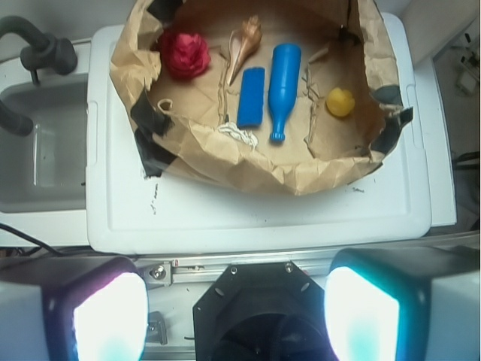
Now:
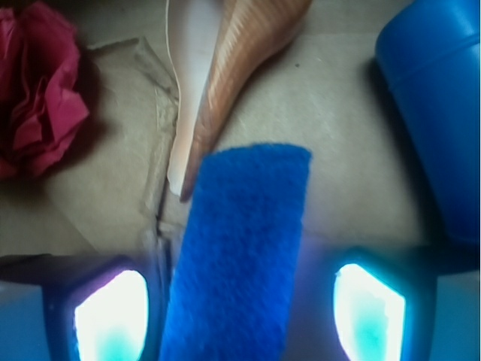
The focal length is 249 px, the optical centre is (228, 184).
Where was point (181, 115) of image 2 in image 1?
[230, 63]
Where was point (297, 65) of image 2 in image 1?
[260, 52]
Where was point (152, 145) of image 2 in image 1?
[222, 71]
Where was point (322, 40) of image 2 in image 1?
[264, 48]
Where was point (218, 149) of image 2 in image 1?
[238, 73]
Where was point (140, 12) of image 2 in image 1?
[219, 39]
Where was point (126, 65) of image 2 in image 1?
[216, 51]
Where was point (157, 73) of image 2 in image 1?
[224, 53]
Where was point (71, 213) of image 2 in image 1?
[200, 87]
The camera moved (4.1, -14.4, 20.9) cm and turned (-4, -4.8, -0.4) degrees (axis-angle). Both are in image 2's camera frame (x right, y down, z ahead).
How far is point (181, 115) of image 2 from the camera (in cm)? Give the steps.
In image 1: (230, 63)
Lens distortion: small
Without the rotation = (230, 63) rotated by (4, 4.8, 0.4) degrees = (252, 40)
Shift in y = 40 - 115 = -75 px
Pixels from centre = 40 - 184 = -144 px
Depth = (focal length × move down - pixels from centre × move ahead) / shift = (249 × (-14.4) - (-144) × 20.9) / (-75) = (-3585.6 - (-3009.6)) / (-75) = -576 / (-75) = 7.7 cm
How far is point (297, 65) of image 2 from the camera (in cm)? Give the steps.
In image 1: (260, 52)
Lens distortion: small
Without the rotation = (260, 52) rotated by (4, 4.8, 0.4) degrees = (284, 27)
Shift in y = 27 - 65 = -38 px
Pixels from centre = 27 - 184 = -157 px
Depth = (focal length × move down - pixels from centre × move ahead) / shift = (249 × (-14.4) - (-157) × 20.9) / (-38) = (-3585.6 - (-3281.3)) / (-38) = -304.3 / (-38) = 8.0 cm
